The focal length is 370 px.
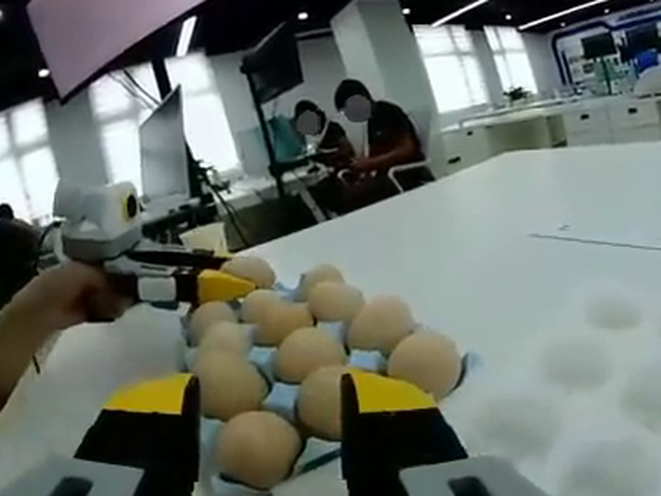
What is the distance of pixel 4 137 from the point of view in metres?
3.169

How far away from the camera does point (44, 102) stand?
339.4 centimetres

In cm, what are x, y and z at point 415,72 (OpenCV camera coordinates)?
(112.9, -211.5, 411.3)

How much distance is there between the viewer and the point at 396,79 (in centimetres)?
397.5

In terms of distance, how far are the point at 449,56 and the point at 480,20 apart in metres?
1.071

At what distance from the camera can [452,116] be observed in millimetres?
5171

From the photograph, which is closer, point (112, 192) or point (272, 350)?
point (272, 350)

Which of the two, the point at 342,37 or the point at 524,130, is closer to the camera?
the point at 524,130

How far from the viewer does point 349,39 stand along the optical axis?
4016mm

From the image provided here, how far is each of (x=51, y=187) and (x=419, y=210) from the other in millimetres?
4700

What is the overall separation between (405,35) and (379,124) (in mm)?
2624

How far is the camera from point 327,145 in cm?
271.6

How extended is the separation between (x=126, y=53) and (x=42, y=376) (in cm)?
72.0

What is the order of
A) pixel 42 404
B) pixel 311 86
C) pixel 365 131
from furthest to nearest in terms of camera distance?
1. pixel 311 86
2. pixel 365 131
3. pixel 42 404

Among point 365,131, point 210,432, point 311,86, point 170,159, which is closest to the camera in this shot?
point 210,432

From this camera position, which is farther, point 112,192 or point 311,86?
point 311,86

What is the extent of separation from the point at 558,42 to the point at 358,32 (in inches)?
187.18

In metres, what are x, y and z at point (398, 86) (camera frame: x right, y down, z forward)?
(0.855, -1.859, 3.995)

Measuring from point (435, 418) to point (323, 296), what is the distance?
188mm

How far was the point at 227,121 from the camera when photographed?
4.385 m

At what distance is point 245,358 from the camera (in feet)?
0.685

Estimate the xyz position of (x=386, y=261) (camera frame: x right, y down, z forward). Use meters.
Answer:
(0.071, 0.017, 0.463)

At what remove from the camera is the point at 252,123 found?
4516mm
